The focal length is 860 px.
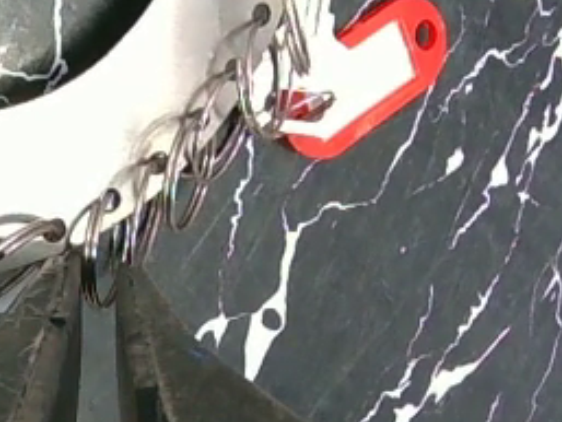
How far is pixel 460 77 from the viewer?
8.66 inches

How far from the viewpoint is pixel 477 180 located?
0.237 metres

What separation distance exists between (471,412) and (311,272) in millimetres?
91

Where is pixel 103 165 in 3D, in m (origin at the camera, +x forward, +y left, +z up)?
(0.146, 0.031, 0.008)

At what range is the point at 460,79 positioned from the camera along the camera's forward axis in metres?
0.220

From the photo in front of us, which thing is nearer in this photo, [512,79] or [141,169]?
[141,169]

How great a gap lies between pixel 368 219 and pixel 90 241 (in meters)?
0.081

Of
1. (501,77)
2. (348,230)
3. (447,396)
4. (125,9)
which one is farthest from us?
(447,396)

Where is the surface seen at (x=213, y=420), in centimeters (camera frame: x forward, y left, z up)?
(8.0, 0.6, -1.9)

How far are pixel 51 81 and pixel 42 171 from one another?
1.6cm

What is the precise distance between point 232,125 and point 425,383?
0.372 feet

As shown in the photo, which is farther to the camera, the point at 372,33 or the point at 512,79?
the point at 512,79

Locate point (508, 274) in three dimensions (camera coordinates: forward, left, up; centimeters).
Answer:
(25.9, -6.3, -1.8)

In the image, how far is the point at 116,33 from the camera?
0.148m

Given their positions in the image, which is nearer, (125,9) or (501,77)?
(125,9)

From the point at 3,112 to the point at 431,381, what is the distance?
0.156 m

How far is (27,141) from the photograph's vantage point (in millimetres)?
135

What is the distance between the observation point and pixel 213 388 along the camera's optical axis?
0.090 metres

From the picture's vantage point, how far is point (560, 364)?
0.296 meters

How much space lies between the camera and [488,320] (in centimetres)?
25.9

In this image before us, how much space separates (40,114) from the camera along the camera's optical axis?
136mm

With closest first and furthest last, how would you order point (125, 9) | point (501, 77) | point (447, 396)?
point (125, 9)
point (501, 77)
point (447, 396)

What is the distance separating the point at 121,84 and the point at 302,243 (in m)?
0.067
